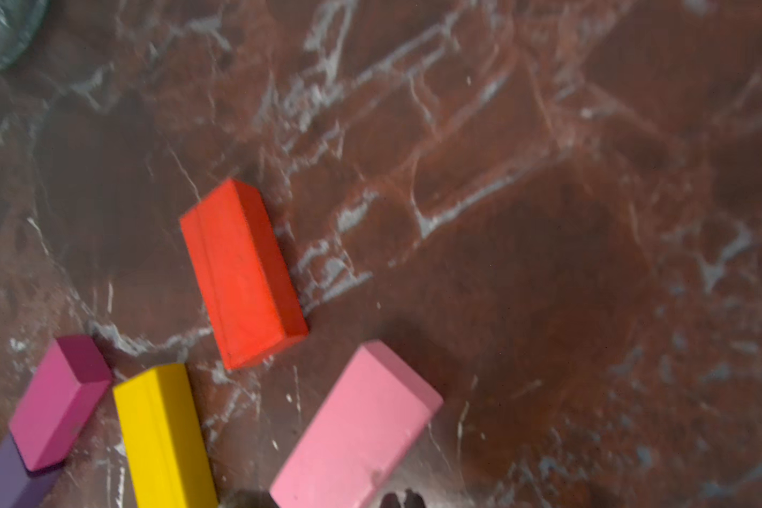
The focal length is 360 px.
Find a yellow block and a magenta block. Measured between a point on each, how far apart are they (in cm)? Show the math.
Yellow block: at (170, 470), depth ≈ 14.2 cm
Magenta block: at (70, 383), depth ≈ 16.6 cm
Offset in the image plane ≈ 6.7 cm
Depth offset = 16.6 − 14.2 = 2.4 cm
Total distance = √(offset in the image plane² + depth offset²) = √(6.7² + 2.4²) = 7.1 cm
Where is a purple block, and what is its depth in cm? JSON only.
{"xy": [6, 497], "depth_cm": 18.6}
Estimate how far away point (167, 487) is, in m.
0.143
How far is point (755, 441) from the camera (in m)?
0.088
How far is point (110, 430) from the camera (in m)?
0.179
